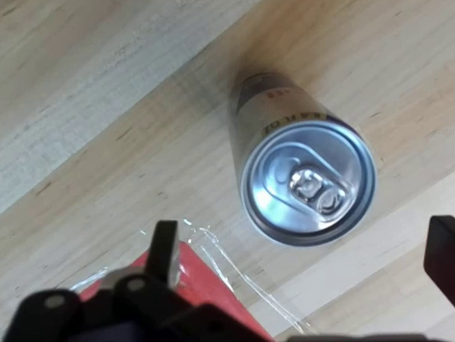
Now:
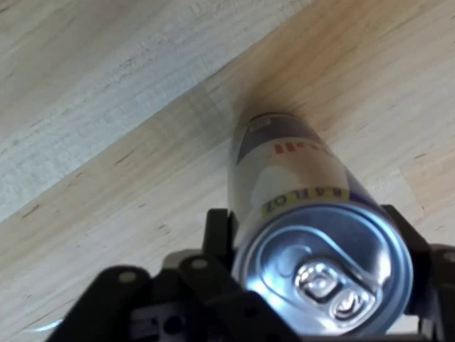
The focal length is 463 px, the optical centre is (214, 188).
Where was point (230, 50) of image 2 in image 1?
[209, 34]
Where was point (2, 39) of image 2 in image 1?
[11, 36]
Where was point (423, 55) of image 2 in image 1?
[371, 28]
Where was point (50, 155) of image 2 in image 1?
[59, 136]
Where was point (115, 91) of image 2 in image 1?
[113, 75]
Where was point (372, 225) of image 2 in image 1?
moved
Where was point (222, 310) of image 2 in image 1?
on the gripper
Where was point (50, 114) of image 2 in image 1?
[56, 99]
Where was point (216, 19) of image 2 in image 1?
[195, 7]
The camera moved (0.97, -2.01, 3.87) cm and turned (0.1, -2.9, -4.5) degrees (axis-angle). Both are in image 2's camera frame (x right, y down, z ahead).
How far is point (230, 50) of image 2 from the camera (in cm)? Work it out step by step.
In image 1: (209, 34)
Lens distortion: small
Corrected for the turn = (209, 34) rotated by (-0.1, 2.9, 4.5) degrees = (244, 36)
Shift in x = 244 - 230 = 14 px
Pixels from centre = 244 - 214 = 30 px
Depth = (focal length * move right - pixels from centre * move ahead) / shift = (463 * 0.97 - 30 * 3.87) / 14 = (449.11 - 116.1) / 14 = 333.01 / 14 = 23.8 cm
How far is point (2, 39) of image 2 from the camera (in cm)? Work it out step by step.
In image 1: (11, 36)
Lens distortion: small
Corrected for the turn = (11, 36) rotated by (-0.1, 2.9, 4.5) degrees = (51, 26)
Shift in x = 51 - 2 = 49 px
Pixels from centre = 51 - 214 = -163 px
Depth = (focal length * move right - pixels from centre * move ahead) / shift = (463 * 0.97 - (-163) * 3.87) / 49 = (449.11 - (-630.81)) / 49 = 1079.92 / 49 = 22.0 cm
